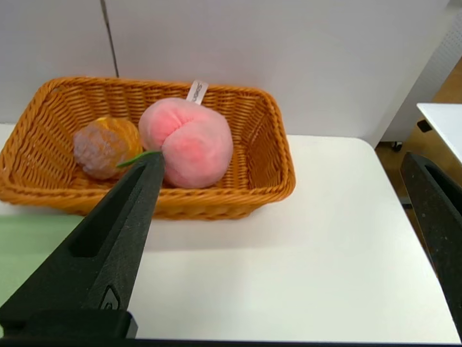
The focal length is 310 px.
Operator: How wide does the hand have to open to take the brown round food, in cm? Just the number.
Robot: 7.6
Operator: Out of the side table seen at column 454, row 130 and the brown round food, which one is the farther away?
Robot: side table
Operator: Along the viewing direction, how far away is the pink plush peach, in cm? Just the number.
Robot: 34.4
